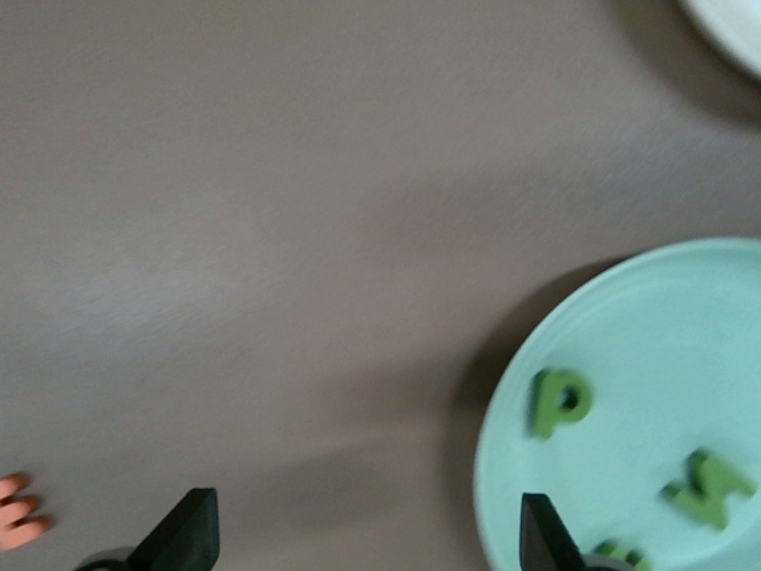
Question: What distance is the green plate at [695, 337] from the robot's fingertips, in cm? Answer in JSON.
Answer: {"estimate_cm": 16.9}

